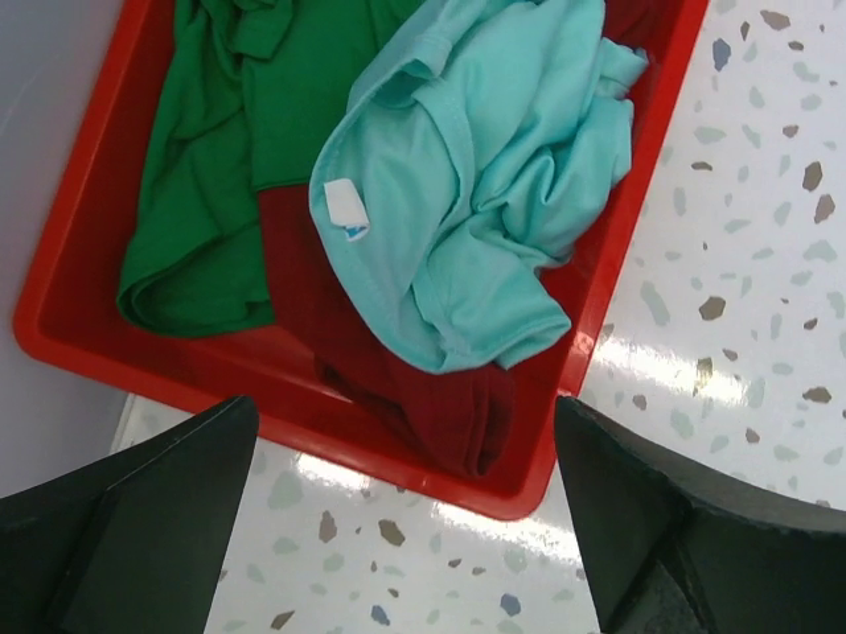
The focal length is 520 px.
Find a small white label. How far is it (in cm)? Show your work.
Location: (346, 208)
Edges: (329, 214), (362, 203)
Size in pixels = √((362 - 329)² + (214 - 203)²) = 35 px
Real size ≈ 1.5 cm
Depth = focal length · real size / size in pixels = 520 · 1.5 / 35 = 22.3 cm
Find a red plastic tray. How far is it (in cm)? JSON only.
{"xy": [81, 330], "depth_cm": 28.4}
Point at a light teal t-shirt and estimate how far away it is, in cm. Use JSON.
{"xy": [489, 198], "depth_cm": 25.5}
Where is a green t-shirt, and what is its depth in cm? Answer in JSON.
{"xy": [226, 173], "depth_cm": 32.2}
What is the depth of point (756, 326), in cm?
34.2
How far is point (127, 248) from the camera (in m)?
0.302
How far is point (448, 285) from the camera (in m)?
0.261
